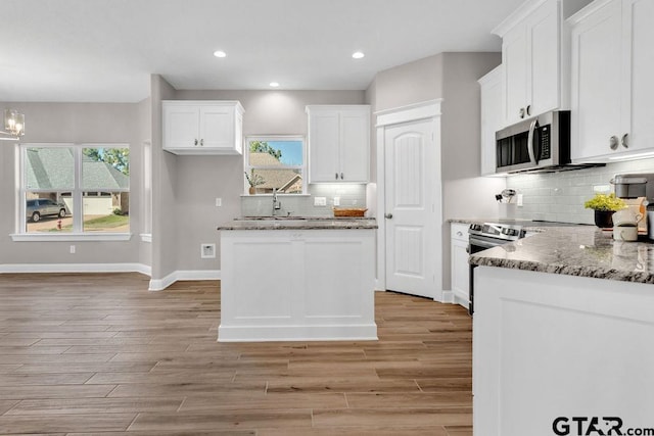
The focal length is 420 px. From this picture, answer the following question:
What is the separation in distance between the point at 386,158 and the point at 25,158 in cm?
588

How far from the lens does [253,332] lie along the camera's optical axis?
337 centimetres

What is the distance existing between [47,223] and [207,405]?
608 centimetres

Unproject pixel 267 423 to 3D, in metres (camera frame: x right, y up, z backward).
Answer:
(-0.30, -1.04, -2.10)

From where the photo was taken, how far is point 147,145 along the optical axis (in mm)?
6648

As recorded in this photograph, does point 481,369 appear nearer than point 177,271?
Yes

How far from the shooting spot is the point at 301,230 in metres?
3.35

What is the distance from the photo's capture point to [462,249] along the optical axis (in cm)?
432

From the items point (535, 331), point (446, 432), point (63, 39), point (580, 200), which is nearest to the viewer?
point (535, 331)

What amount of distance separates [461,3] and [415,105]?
4.65 feet

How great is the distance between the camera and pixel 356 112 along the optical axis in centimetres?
575

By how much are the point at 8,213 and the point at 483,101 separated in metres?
7.28

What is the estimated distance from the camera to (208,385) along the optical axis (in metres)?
2.55

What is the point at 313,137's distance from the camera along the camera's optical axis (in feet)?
19.0

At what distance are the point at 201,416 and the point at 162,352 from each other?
111cm

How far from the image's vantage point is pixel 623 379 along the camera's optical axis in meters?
1.15

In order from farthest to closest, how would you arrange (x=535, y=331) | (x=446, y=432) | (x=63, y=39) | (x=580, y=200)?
(x=63, y=39) > (x=580, y=200) > (x=446, y=432) > (x=535, y=331)

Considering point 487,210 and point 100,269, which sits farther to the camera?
point 100,269

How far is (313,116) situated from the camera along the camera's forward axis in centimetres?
578

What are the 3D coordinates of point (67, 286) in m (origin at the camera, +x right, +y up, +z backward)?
(-3.49, -0.92, -5.61)

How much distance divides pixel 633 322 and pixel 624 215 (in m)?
0.99

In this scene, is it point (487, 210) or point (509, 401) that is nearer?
point (509, 401)

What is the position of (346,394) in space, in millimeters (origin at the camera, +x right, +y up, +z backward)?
(115, -1024, -2410)
